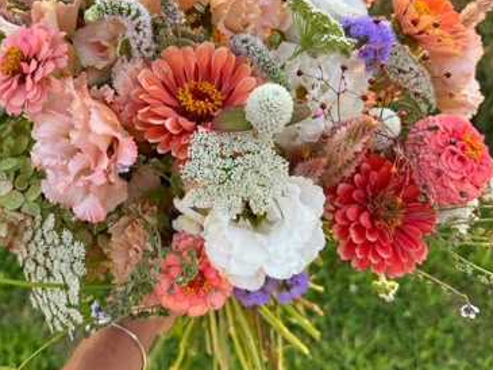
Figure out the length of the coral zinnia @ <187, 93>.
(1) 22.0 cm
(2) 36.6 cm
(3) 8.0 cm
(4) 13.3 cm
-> 3
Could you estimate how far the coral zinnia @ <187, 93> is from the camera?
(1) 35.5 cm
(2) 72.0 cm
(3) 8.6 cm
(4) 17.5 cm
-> 2
